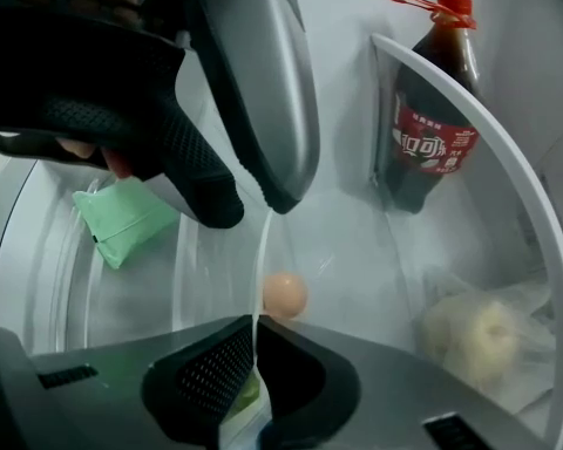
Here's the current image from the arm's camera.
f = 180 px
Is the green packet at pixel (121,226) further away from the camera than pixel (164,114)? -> Yes
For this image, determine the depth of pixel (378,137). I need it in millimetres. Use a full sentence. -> The camera is separated from pixel (378,137) by 253 millimetres.
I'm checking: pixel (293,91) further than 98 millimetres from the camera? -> No
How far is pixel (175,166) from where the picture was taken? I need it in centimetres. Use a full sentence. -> In this image, the depth of pixel (175,166) is roughly 7.0 centimetres.
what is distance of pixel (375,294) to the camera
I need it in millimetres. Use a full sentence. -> Relative to the camera, pixel (375,294) sits at a depth of 289 millimetres.
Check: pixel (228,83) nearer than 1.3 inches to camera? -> No
